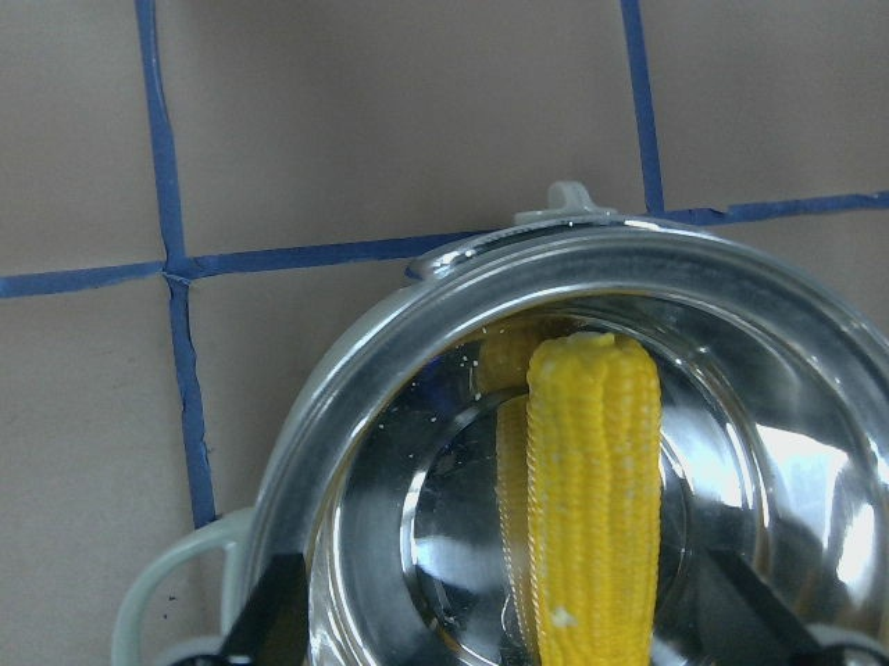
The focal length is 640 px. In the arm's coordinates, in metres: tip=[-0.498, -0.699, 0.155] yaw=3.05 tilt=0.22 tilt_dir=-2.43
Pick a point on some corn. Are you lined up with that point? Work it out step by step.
Corn: at (593, 398)
Where the gripper would land: (435, 480)
Error right in the image ≈ 0.049 m
Error up in the image ≈ 0.038 m
Image right, in the arm's axes = (cos(yaw), sin(yaw)) = (cos(3.05), sin(3.05)) = (-0.996, 0.091)
Image up, in the arm's axes = (-sin(yaw), cos(yaw)) = (-0.091, -0.996)
Move = error right × image right + error up × image up = 0.049 × (-0.996, 0.091) + 0.038 × (-0.091, -0.996) = (-0.052, -0.033) m
Target = tip + move = (-0.498, -0.699) + (-0.052, -0.033) = (-0.550, -0.732) m
Distance to move = √((-0.052)² + (-0.033)²) = 0.062 m
Lined up (within 0.02 m)? 0.062 ≥ 0.02, so no
